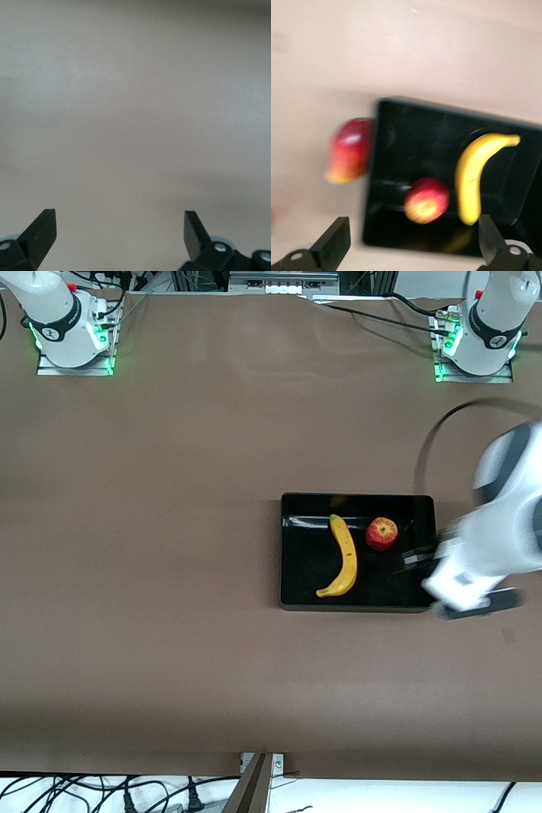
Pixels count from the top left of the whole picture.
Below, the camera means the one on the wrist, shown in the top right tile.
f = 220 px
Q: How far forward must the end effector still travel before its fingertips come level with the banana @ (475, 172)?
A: About 21.1 cm, forward only.
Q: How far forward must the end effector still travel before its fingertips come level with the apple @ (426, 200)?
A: About 20.4 cm, forward only.
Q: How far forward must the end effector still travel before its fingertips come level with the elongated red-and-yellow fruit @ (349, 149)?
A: About 17.4 cm, forward only.
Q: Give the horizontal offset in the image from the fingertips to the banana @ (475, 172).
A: My estimate is 8.9 cm to the right.
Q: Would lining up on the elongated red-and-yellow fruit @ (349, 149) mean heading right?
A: no
